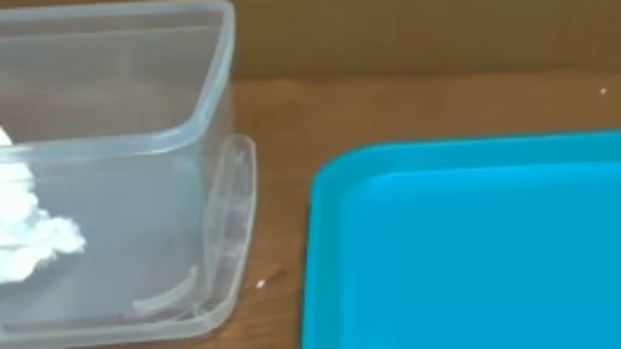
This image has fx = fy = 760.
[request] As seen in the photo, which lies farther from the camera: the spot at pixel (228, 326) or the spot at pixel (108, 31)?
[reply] Probably the spot at pixel (108, 31).
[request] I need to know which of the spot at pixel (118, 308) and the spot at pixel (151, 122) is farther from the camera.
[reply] Probably the spot at pixel (151, 122).
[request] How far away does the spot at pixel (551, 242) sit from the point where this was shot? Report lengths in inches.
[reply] That's 15.6 in.
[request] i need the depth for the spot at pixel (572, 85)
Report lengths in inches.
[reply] 22.2 in or so.
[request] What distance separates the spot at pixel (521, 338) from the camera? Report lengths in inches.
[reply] Maybe 13.2 in.
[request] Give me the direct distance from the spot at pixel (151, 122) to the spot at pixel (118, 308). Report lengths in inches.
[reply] Roughly 5.8 in in a straight line.
